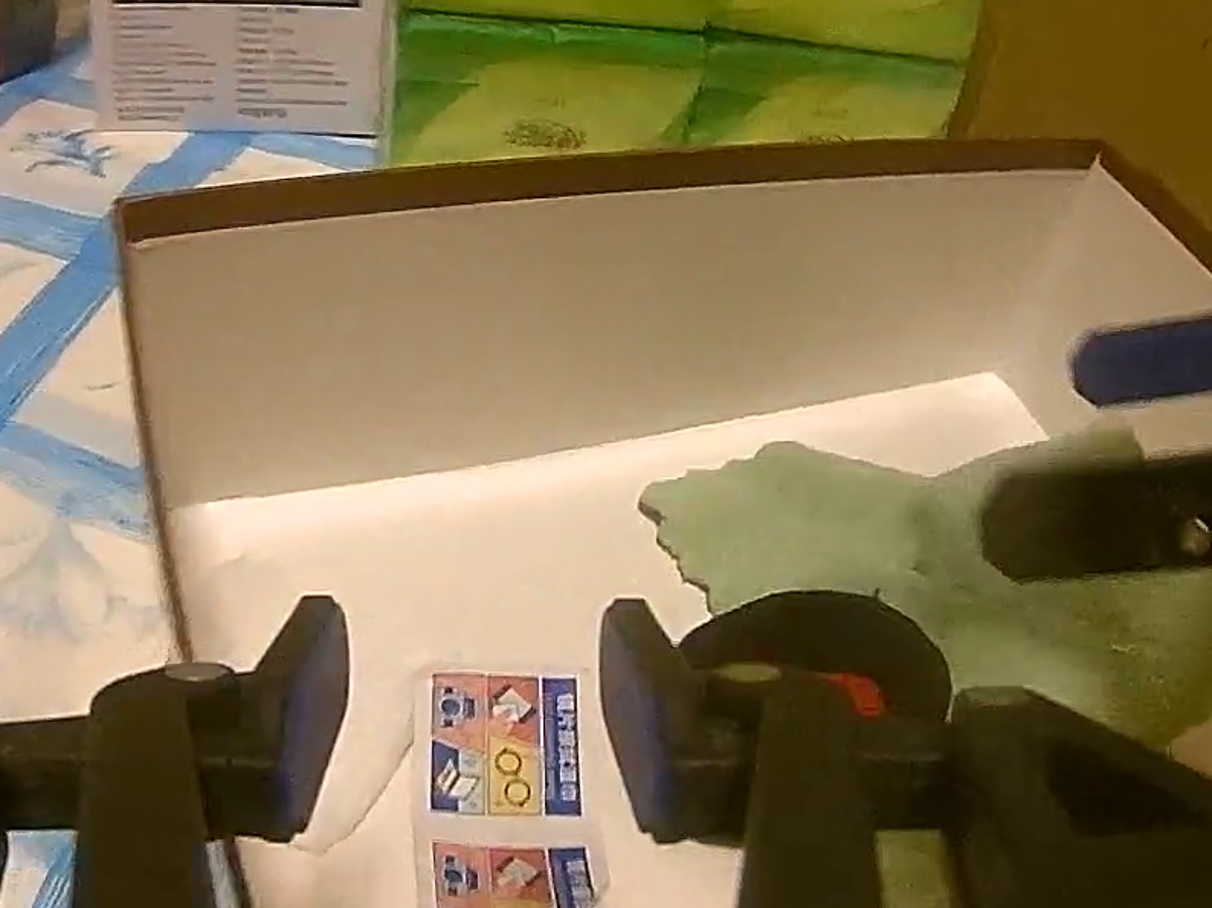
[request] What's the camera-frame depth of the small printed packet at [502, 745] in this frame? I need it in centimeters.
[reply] Around 29.4cm.
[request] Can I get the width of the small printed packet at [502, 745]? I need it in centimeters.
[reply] Around 4.0cm.
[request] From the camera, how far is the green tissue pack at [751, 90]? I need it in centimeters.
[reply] Around 48.4cm.
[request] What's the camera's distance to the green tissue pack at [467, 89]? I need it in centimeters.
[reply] Around 46.9cm.
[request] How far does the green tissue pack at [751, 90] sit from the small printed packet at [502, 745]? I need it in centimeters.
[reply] Around 31.2cm.
